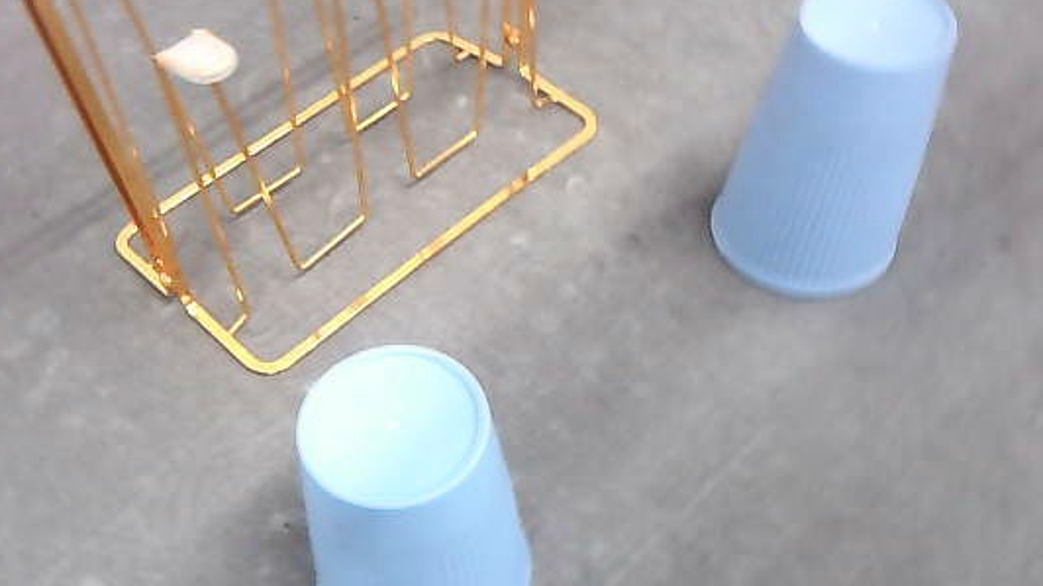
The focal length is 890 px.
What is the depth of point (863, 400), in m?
0.378
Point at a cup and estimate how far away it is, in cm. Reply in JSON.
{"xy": [412, 518], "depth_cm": 25.2}
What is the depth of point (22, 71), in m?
0.545
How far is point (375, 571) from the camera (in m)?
0.275
